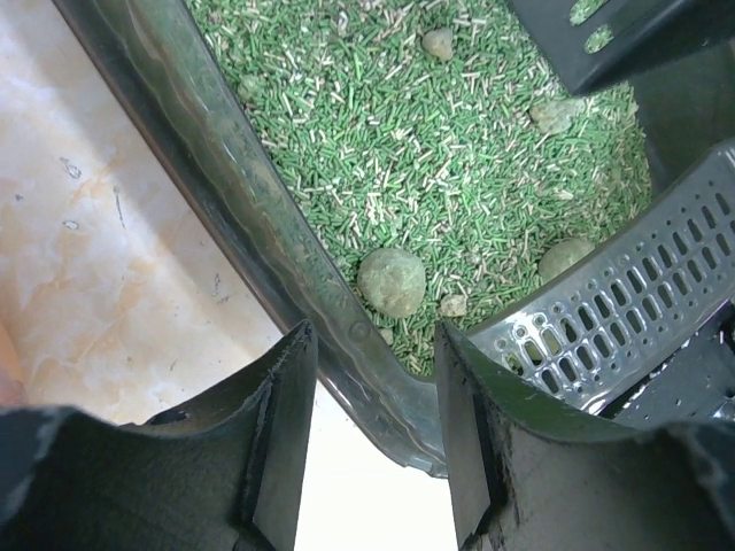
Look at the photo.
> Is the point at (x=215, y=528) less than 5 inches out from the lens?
Yep.
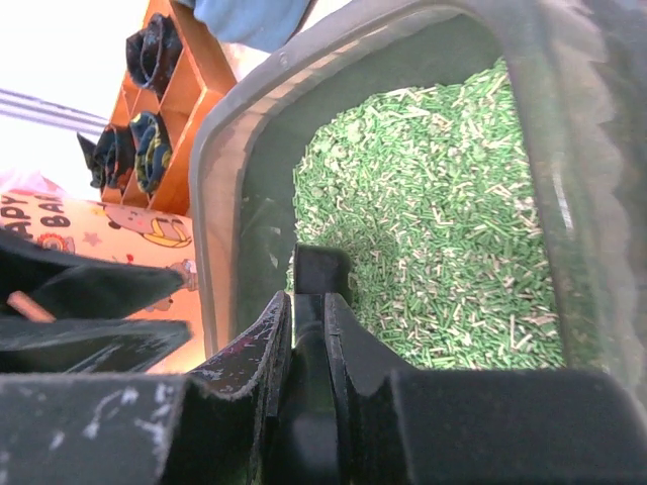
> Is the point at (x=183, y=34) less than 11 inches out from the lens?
Nope.
